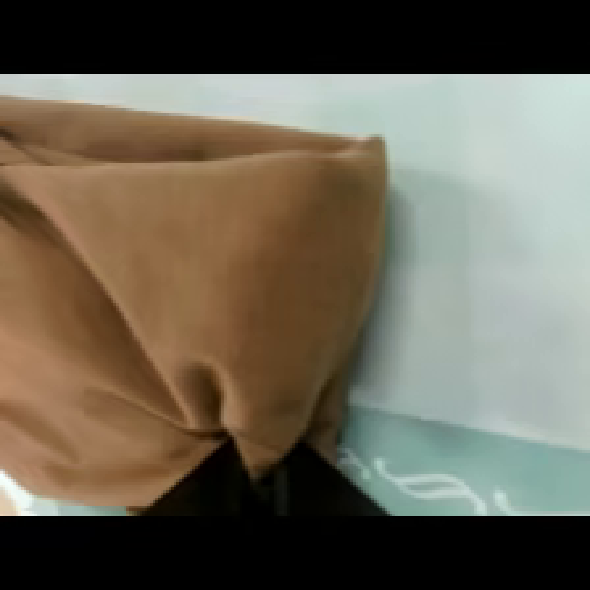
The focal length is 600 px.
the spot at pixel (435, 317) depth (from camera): 0.15m
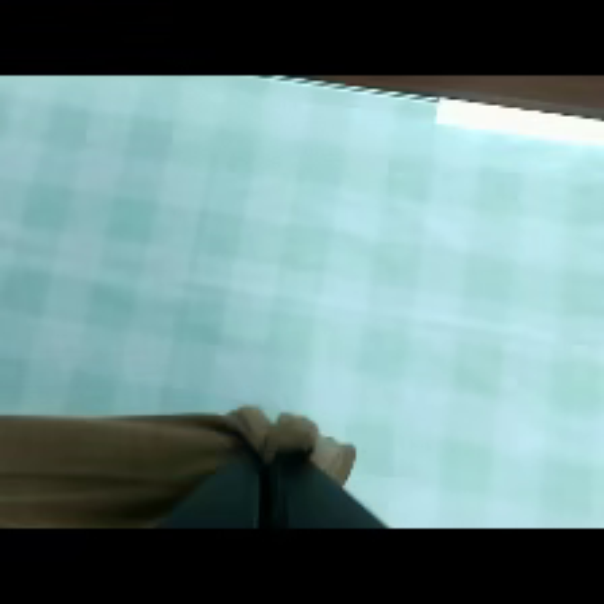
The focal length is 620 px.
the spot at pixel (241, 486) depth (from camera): 0.15m
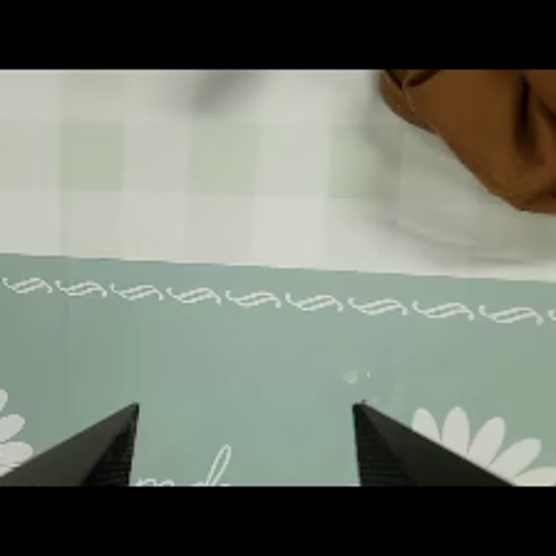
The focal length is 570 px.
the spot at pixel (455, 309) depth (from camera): 0.32m
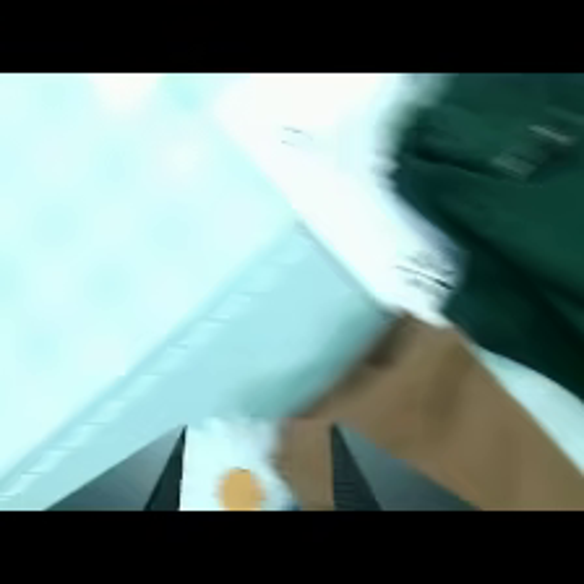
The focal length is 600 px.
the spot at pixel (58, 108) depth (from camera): 0.56m
